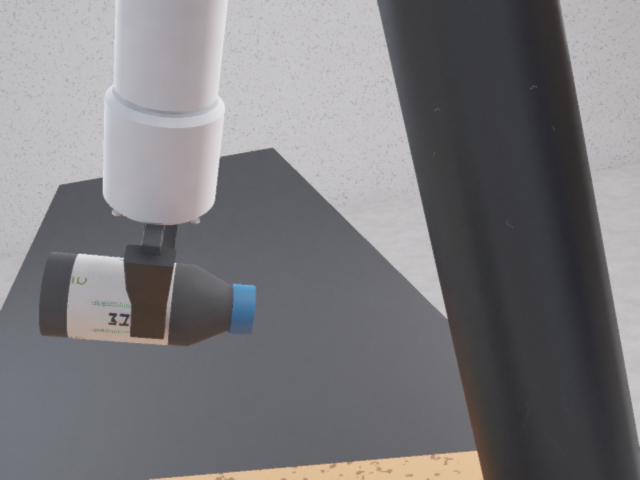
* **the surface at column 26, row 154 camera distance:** 349.7 cm
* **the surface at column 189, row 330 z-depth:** 43.2 cm
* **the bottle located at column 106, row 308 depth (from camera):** 42.1 cm
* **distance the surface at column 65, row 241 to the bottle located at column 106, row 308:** 90.3 cm
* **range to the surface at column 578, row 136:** 20.7 cm
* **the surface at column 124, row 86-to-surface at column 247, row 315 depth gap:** 9.0 cm
